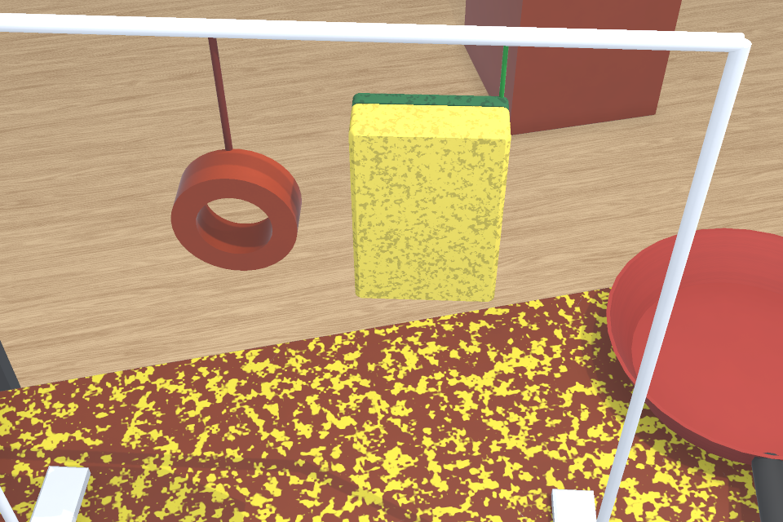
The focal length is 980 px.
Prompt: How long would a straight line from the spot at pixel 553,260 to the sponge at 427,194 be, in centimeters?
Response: 174.2 cm

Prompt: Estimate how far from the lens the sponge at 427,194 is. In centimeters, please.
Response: 38.7 cm

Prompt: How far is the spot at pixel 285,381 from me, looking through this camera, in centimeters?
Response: 80.6 cm

